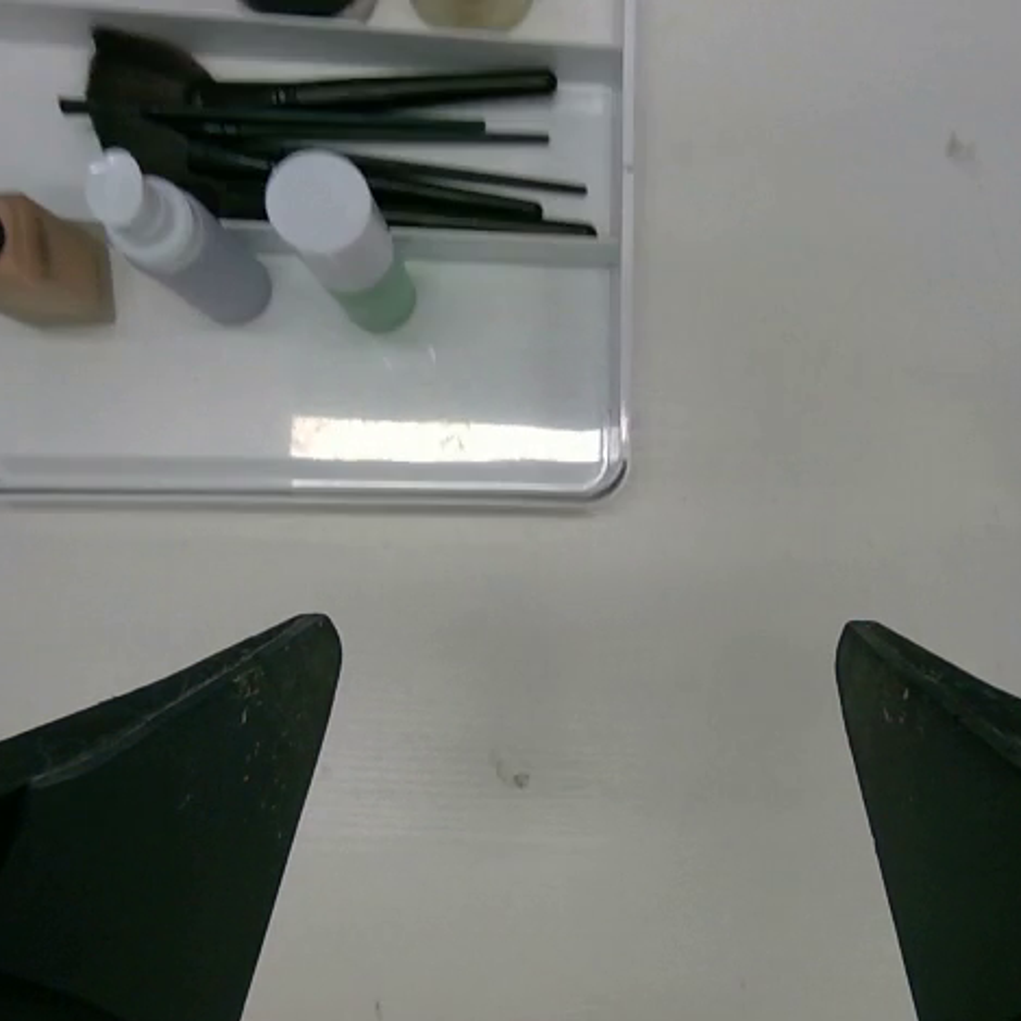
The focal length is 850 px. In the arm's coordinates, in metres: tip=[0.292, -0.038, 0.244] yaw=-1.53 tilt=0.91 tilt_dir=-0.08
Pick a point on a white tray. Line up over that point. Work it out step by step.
White tray: at (475, 395)
Where the gripper would land: (525, 582)
Offset right in the picture ≈ -0.022 m
Offset up in the picture ≈ 0.081 m
Picture right, in the arm's axes = (cos(yaw), sin(yaw)) = (cos(-1.53), sin(-1.53)) = (0.041, -0.999)
Picture up, in the arm's axes = (-sin(yaw), cos(yaw)) = (0.999, 0.041)
Move = offset right × picture right + offset up × picture up = -0.022 × (0.041, -0.999) + 0.081 × (0.999, 0.041) = (0.080, 0.025) m
Target = tip + move = (0.292, -0.038) + (0.080, 0.025) = (0.372, -0.013) m
Length of the move = √(0.080² + 0.025²) = 0.084 m
Lined up before moving (within 0.02 m)? 0.084 ≥ 0.02, so no
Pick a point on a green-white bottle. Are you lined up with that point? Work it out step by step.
Green-white bottle: at (345, 236)
Where the gripper would land: (525, 582)
Offset right in the picture ≈ -0.059 m
Offset up in the picture ≈ 0.106 m
Picture right, in the arm's axes = (cos(yaw), sin(yaw)) = (cos(-1.53), sin(-1.53)) = (0.041, -0.999)
Picture up, in the arm's axes = (-sin(yaw), cos(yaw)) = (0.999, 0.041)
Move = offset right × picture right + offset up × picture up = -0.059 × (0.041, -0.999) + 0.106 × (0.999, 0.041) = (0.103, 0.063) m
Target = tip + move = (0.292, -0.038) + (0.103, 0.063) = (0.395, 0.025) m
Length of the move = √(0.103² + 0.063²) = 0.121 m
Lined up (within 0.02 m)? 0.121 ≥ 0.02, so no
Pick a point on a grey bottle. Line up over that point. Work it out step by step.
Grey bottle: at (175, 236)
Where the gripper would land: (525, 582)
Offset right in the picture ≈ -0.116 m
Offset up in the picture ≈ 0.115 m
Picture right, in the arm's axes = (cos(yaw), sin(yaw)) = (cos(-1.53), sin(-1.53)) = (0.041, -0.999)
Picture up, in the arm's axes = (-sin(yaw), cos(yaw)) = (0.999, 0.041)
Move = offset right × picture right + offset up × picture up = -0.116 × (0.041, -0.999) + 0.115 × (0.999, 0.041) = (0.110, 0.121) m
Target = tip + move = (0.292, -0.038) + (0.110, 0.121) = (0.402, 0.083) m
Length of the move = √(0.110² + 0.121²) = 0.164 m
Lined up before moving (within 0.02 m)? 0.164 ≥ 0.02, so no
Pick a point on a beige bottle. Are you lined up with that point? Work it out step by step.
Beige bottle: at (42, 262)
Where the gripper would land: (525, 582)
Offset right in the picture ≈ -0.171 m
Offset up in the picture ≈ 0.114 m
Picture right, in the arm's axes = (cos(yaw), sin(yaw)) = (cos(-1.53), sin(-1.53)) = (0.041, -0.999)
Picture up, in the arm's axes = (-sin(yaw), cos(yaw)) = (0.999, 0.041)
Move = offset right × picture right + offset up × picture up = -0.171 × (0.041, -0.999) + 0.114 × (0.999, 0.041) = (0.107, 0.176) m
Target = tip + move = (0.292, -0.038) + (0.107, 0.176) = (0.399, 0.138) m
Length of the move = √(0.107² + 0.176²) = 0.206 m
Lined up (within 0.02 m)? 0.206 ≥ 0.02, so no
